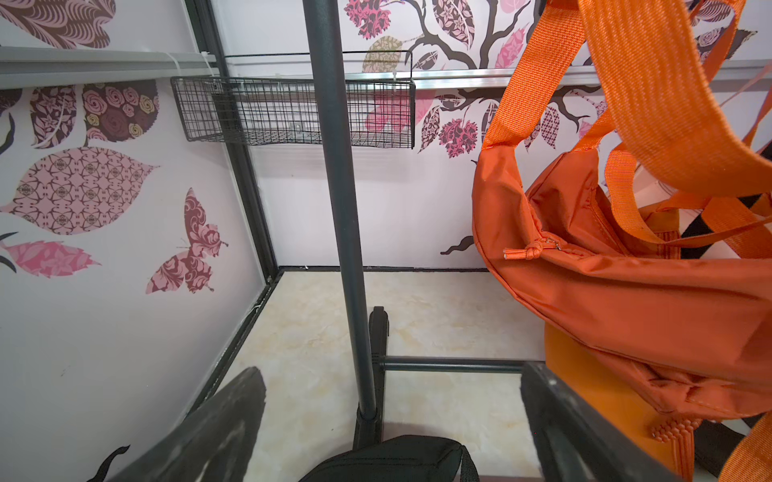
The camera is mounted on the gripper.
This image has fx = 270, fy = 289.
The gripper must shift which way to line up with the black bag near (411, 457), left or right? It's right for the black bag near (411, 457).
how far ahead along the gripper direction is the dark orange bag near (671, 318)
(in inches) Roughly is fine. The dark orange bag near (671, 318): 4 inches.
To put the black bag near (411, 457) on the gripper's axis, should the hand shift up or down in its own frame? For pointing at the black bag near (411, 457), the required vertical shift in the gripper frame is down.
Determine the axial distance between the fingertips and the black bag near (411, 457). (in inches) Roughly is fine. 4 inches in the pointing direction.
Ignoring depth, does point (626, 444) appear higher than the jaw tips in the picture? No.
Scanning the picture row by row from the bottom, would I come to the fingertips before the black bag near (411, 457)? No.
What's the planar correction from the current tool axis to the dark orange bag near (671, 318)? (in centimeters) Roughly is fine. Move 21 centimeters to the right and 6 centimeters down.
